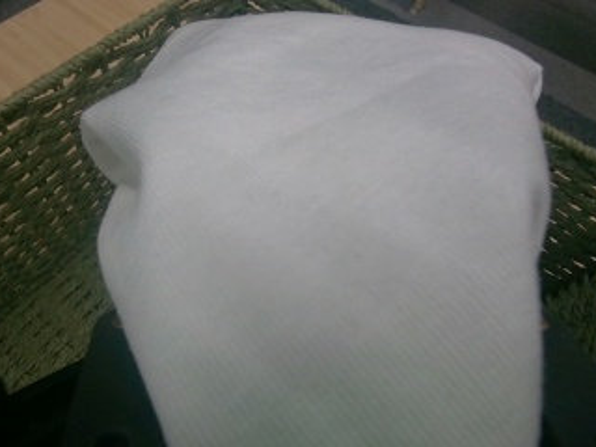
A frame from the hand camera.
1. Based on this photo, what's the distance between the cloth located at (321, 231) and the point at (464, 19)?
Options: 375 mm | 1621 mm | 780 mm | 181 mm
1621 mm
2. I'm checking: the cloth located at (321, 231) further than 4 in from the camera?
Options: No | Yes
No
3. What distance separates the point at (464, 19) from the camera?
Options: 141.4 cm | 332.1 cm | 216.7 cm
141.4 cm
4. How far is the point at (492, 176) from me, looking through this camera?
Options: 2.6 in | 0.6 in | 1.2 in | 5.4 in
2.6 in
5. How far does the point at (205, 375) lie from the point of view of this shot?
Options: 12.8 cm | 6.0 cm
6.0 cm
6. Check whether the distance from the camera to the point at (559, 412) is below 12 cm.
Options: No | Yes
Yes
